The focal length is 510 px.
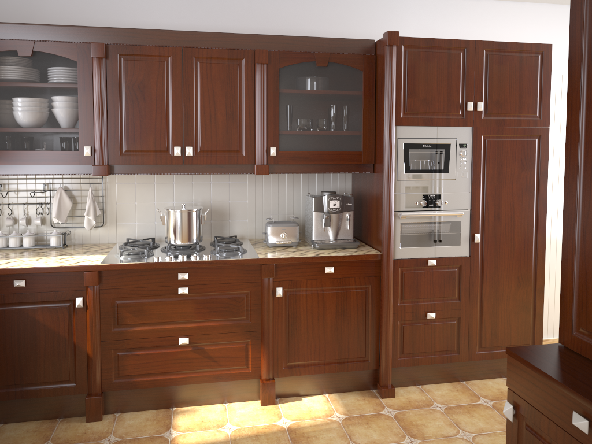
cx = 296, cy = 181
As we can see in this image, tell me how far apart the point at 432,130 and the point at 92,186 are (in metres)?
2.07

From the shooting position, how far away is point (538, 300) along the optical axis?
10.3 ft

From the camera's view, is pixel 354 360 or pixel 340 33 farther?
pixel 340 33

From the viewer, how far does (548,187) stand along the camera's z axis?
12.3 feet

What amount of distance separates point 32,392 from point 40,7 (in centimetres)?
215

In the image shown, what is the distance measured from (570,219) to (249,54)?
187cm

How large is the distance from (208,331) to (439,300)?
1.34 m

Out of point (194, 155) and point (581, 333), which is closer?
point (581, 333)

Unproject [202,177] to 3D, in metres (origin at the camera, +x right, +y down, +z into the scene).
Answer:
(-0.60, -0.02, 3.26)

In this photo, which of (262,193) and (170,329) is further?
(262,193)

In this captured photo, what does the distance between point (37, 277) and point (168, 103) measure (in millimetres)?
1107

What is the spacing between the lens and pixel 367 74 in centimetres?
295

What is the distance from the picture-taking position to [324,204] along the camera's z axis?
305 centimetres

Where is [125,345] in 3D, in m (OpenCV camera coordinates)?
(-0.89, 0.86, 2.66)

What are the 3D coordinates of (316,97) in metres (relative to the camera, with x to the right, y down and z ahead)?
(0.12, -0.48, 2.90)

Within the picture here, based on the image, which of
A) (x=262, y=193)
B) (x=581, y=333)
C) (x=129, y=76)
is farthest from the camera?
(x=262, y=193)

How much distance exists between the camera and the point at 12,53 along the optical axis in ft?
8.49

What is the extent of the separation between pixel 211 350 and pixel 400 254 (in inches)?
46.5

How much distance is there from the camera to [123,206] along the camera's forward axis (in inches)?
125

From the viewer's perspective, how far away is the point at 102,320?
2.63m

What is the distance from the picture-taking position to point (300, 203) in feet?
11.1

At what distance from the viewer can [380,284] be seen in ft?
9.57

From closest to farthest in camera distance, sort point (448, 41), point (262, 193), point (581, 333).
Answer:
point (581, 333)
point (448, 41)
point (262, 193)
